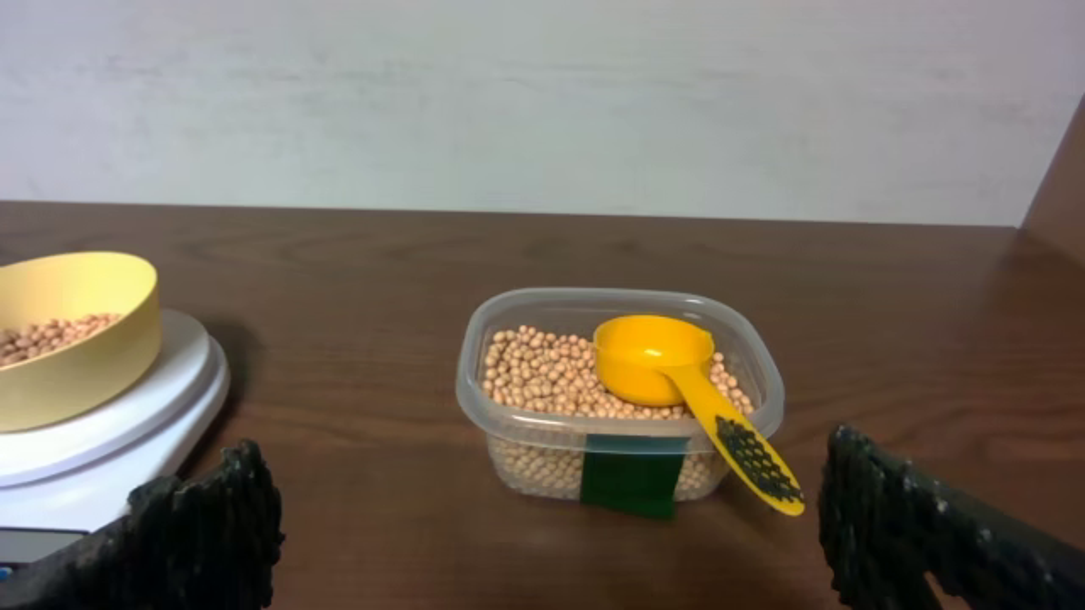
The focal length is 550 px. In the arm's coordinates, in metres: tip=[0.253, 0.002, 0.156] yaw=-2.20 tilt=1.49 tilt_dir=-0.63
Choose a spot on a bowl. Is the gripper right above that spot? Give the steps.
Bowl: at (61, 287)
Going straight down, the gripper lands: below the image
Offset right in the image ~ -0.285 m
Offset up in the image ~ 0.222 m
Image right, in the arm's axes = (cos(yaw), sin(yaw)) = (cos(-2.20), sin(-2.20)) = (-0.589, -0.808)
Image up, in the arm's axes = (-sin(yaw), cos(yaw)) = (0.808, -0.589)
Move = offset right * image right + offset up * image up = -0.285 * (-0.589, -0.808) + 0.222 * (0.808, -0.589) = (0.347, 0.100) m
New position = tip + move = (0.253, 0.002) + (0.347, 0.100) = (0.600, 0.102) m
Distance to move = sqrt(0.347**2 + 0.100**2) = 0.361 m
Lined up (within 0.02 m)? 0.361 >= 0.02, so no
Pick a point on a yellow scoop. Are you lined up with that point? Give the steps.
Yellow scoop: at (653, 349)
Going straight down, the gripper lands: below the image
Offset right in the image ~ 0.067 m
Offset up in the image ~ 0.195 m
Image right, in the arm's axes = (cos(yaw), sin(yaw)) = (cos(-2.20), sin(-2.20)) = (-0.589, -0.808)
Image up, in the arm's axes = (-sin(yaw), cos(yaw)) = (0.808, -0.589)
Move = offset right * image right + offset up * image up = 0.067 * (-0.589, -0.808) + 0.195 * (0.808, -0.589) = (0.118, -0.169) m
New position = tip + move = (0.253, 0.002) + (0.118, -0.169) = (0.371, -0.167) m
Distance to move = sqrt(0.118**2 + (-0.169)**2) = 0.206 m
Lined up (within 0.02 m)? 0.206 >= 0.02, so no
